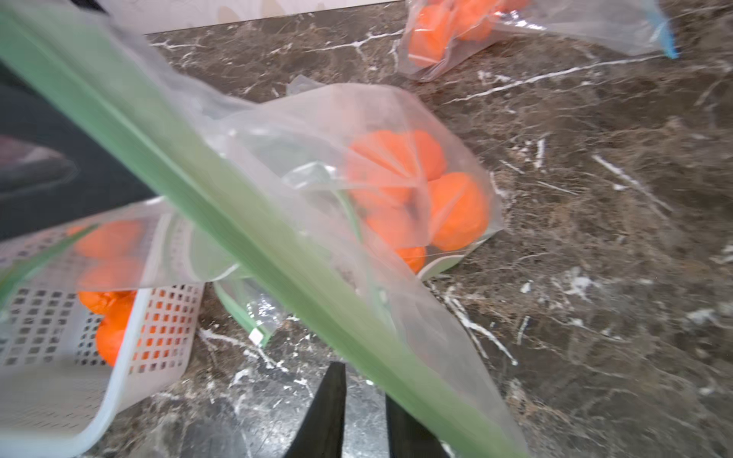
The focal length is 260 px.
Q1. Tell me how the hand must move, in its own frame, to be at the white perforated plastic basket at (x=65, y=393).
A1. It's 322 millimetres to the left, 181 millimetres down and 105 millimetres forward.

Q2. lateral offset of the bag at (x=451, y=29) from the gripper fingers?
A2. 105 millimetres to the right.

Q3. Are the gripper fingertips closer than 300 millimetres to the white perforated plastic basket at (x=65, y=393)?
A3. no

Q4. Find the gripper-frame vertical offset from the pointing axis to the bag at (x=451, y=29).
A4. Move 153 millimetres up.

